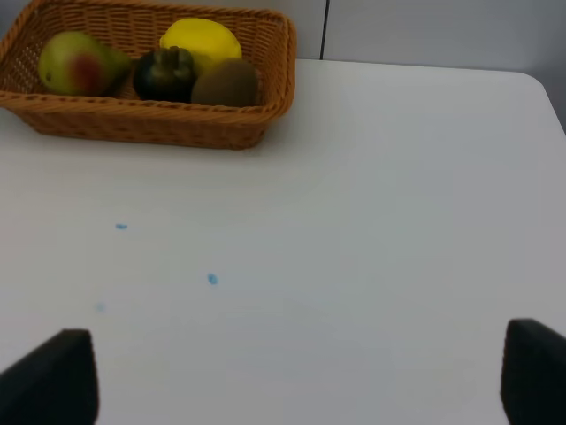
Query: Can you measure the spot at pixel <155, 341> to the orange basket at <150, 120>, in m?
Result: 0.224 m
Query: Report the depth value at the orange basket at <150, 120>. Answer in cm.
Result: 53.5 cm
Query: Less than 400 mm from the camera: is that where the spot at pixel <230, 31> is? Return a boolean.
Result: False
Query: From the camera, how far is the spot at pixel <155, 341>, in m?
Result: 0.428 m
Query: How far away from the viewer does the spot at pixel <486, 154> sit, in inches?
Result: 24.0 in
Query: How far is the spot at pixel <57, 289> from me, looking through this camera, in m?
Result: 0.457 m
